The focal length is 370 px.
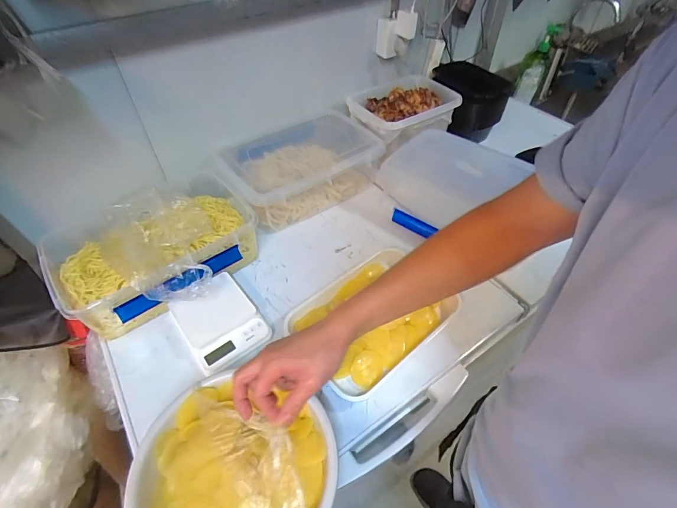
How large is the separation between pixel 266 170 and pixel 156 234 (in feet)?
0.991

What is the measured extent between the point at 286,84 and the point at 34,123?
602 millimetres

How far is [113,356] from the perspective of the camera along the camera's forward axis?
0.665 meters

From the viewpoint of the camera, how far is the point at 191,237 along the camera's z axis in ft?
2.239

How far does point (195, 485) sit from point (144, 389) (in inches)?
8.72

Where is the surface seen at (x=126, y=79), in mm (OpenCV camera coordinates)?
(-430, -353, 743)

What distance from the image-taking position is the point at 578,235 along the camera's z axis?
28.2cm

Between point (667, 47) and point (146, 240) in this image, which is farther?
point (146, 240)

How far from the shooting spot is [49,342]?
0.809m

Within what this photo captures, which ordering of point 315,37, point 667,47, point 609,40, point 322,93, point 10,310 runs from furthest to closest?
point 609,40 > point 322,93 > point 315,37 > point 10,310 > point 667,47

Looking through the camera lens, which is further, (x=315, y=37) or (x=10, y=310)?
(x=315, y=37)

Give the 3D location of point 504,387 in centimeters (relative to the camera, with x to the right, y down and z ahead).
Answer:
(18.4, 14.8, 40.7)

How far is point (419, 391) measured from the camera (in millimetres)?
620

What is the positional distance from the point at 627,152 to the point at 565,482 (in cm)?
22.9

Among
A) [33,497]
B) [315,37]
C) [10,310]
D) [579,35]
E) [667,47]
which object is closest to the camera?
[667,47]

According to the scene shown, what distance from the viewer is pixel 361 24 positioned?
968mm

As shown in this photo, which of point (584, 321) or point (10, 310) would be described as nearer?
point (584, 321)

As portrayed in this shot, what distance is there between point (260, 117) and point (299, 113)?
0.418 ft

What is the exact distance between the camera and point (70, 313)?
1.947ft

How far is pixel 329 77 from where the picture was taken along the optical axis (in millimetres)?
1077

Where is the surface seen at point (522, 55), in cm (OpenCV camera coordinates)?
(77.6, -83.9, 154.8)

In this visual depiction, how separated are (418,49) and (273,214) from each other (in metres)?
0.720

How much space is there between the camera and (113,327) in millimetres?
665
